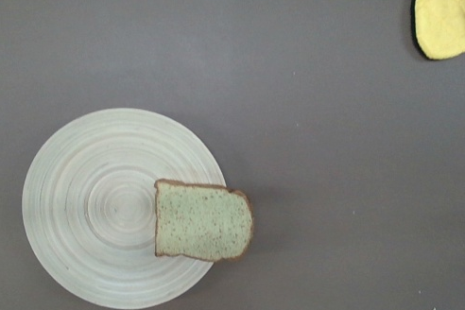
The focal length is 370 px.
The estimated distance from the plate near (88, 194) to the bread near (203, 220) is 6.9 inches.
The bread near (203, 220) is roughly 5.5 inches across.
Looking through the camera, the plate is about 21.4 inches away.
The photo places the bread near (203, 220) at a depth of 20.3 inches.
